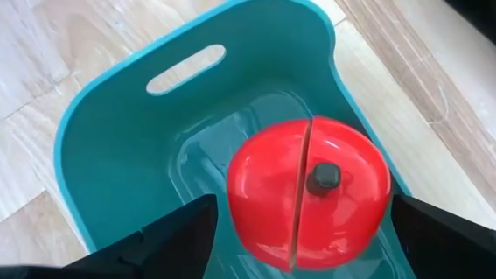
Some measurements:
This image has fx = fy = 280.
Q: Sweeping the red tomato at (x=304, y=205) closer to the teal tupperware at (x=114, y=149): fingers go on which side of the red tomato at (x=304, y=205), right or left, in the camera view? Return JSON.
A: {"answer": "right"}
Q: If the arm must grab whichever item is horizontally nearer the left edge of the image, which does it take, the red tomato at (x=304, y=205) or the teal tupperware at (x=114, y=149)? Return JSON.
A: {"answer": "the teal tupperware"}
Q: Cropping slivers off the image's upper edge, which object is lost sooner, the teal tupperware at (x=114, y=149) or the red tomato at (x=304, y=205)? Return JSON.
A: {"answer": "the teal tupperware"}
Q: Were the photo printed and hung upside down on a wall, which of the teal tupperware at (x=114, y=149) or the red tomato at (x=304, y=205) would be seen nearer the floor? Return JSON.
A: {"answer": "the teal tupperware"}
